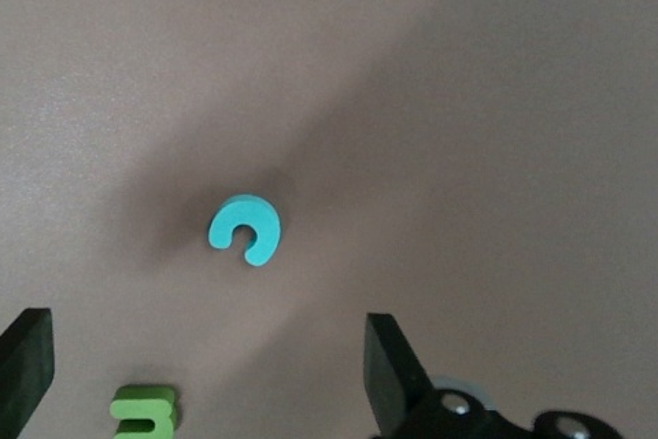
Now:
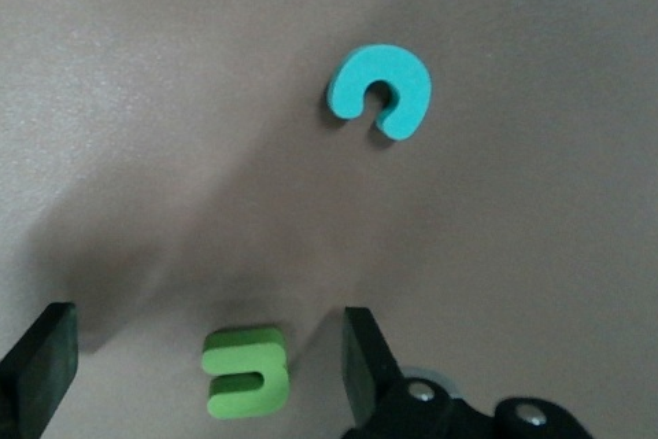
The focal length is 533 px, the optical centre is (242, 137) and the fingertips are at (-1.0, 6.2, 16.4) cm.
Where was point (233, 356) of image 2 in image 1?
[134, 406]
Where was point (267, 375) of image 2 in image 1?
[158, 422]
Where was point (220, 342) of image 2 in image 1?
[125, 394]
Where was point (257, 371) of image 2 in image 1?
[150, 418]
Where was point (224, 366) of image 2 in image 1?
[126, 413]
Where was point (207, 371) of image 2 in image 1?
[114, 415]
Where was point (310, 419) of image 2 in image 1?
out of view
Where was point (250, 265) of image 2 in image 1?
[151, 341]
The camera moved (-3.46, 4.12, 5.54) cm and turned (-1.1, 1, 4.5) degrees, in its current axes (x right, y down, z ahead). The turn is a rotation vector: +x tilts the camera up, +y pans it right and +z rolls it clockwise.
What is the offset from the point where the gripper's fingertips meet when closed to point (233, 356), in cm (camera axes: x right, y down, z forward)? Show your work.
Same point in image 1: (134, 406)
Lens distortion: small
Corrected for the turn = (134, 406) rotated by (1.1, -1, -4.5) degrees = (146, 402)
Shift in x = 146 − 233 = -87 px
Pixels from centre = 146 − 242 = -96 px
Depth = (focal length × move right − pixels from centre × move ahead) ÷ shift = (533 × (-3.46) − (-96) × 5.54) ÷ (-87) = (-1844.18 − (-531.84)) ÷ (-87) = -1312.34 ÷ (-87) = 15.1 cm
Right of the camera = (x − centre x) × depth ÷ focal length = (233 − 242) × 15.1 ÷ 533 = -0.3 cm
Down from the camera = (y − centre y) × depth ÷ focal length = (356 − 137) × 15.1 ÷ 533 = 6.2 cm
Offset = (right, down, depth) − fingertips = (-0.3, 6.2, 15.1) − (-1.0, 6.2, 16.4) = (0.7, 0.0, -1.3) cm
Between the fingers? yes
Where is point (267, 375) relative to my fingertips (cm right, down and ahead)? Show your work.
Same point in image 1: (158, 422)
Lens distortion: small
Corrected for the turn = (158, 422) rotated by (1.1, -1, -4.5) degrees = (171, 416)
Shift in x = 171 − 267 = -96 px
Pixels from centre = 171 − 242 = -71 px
Depth = (focal length × move right − pixels from centre × move ahead) ÷ shift = (533 × (-3.46) − (-71) × 5.54) ÷ (-96) = (-1844.18 − (-393.34)) ÷ (-96) = -1450.84 ÷ (-96) = 15.1 cm
Right of the camera = (x − centre x) × depth ÷ focal length = (267 − 242) × 15.1 ÷ 533 = 0.7 cm
Down from the camera = (y − centre y) × depth ÷ focal length = (375 − 137) × 15.1 ÷ 533 = 6.7 cm
Offset = (right, down, depth) − fingertips = (0.7, 6.7, 15.1) − (-1.0, 6.2, 16.4) = (1.7, 0.5, -1.3) cm
Between the fingers? yes
